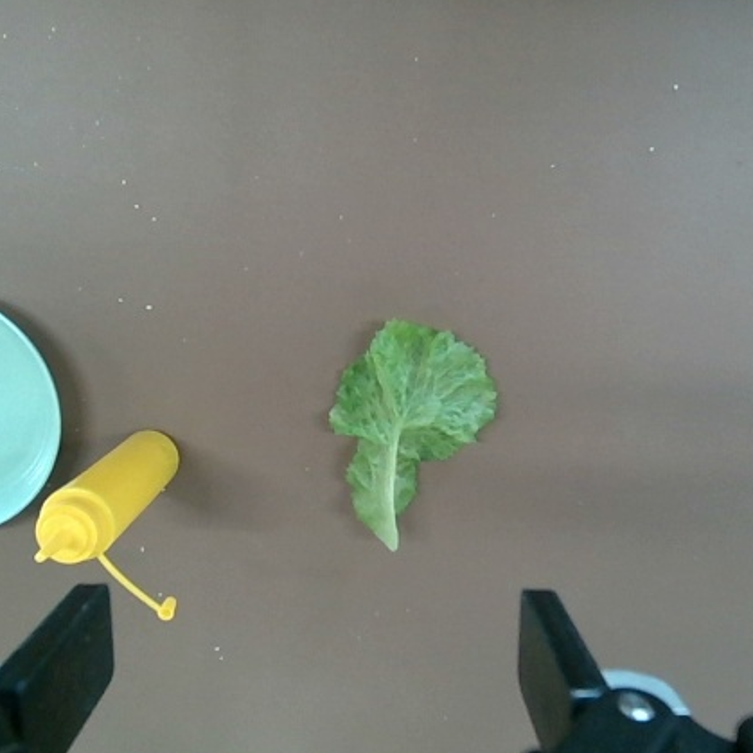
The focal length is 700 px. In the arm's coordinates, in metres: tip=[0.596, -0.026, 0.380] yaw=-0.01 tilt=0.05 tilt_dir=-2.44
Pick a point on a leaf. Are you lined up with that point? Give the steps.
Leaf: at (417, 398)
Going straight down, the gripper lands at: (367, 357)
Gap right in the picture ≈ 0.038 m
Gap up in the picture ≈ -0.030 m
Picture right, in the arm's axes = (cos(yaw), sin(yaw)) = (cos(-0.01), sin(-0.01)) = (1.000, -0.010)
Picture up, in the arm's axes = (-sin(yaw), cos(yaw)) = (0.010, 1.000)
Move = gap right × picture right + gap up × picture up = 0.038 × (1.000, -0.010) + (-0.030) × (0.010, 1.000) = (0.038, -0.030) m
Goal = tip + move = (0.596, -0.026) + (0.038, -0.030) = (0.634, -0.056) m
Length of the move = √(0.038² + (-0.030)²) = 0.048 m
Lined up (within 0.02 m)? 0.048 ≥ 0.02, so no
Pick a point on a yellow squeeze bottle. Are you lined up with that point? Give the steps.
Yellow squeeze bottle: at (85, 514)
Going straight down, the gripper lands at: (367, 357)
Gap right in the picture ≈ -0.163 m
Gap up in the picture ≈ -0.070 m
Picture right, in the arm's axes = (cos(yaw), sin(yaw)) = (cos(-0.01), sin(-0.01)) = (1.000, -0.010)
Picture up, in the arm's axes = (-sin(yaw), cos(yaw)) = (0.010, 1.000)
Move = gap right × picture right + gap up × picture up = -0.163 × (1.000, -0.010) + (-0.070) × (0.010, 1.000) = (-0.164, -0.068) m
Goal = tip + move = (0.596, -0.026) + (-0.164, -0.068) = (0.432, -0.094) m
Length of the move = √((-0.164)² + (-0.068)²) = 0.178 m
Lined up (within 0.02 m)? 0.178 ≥ 0.02, so no
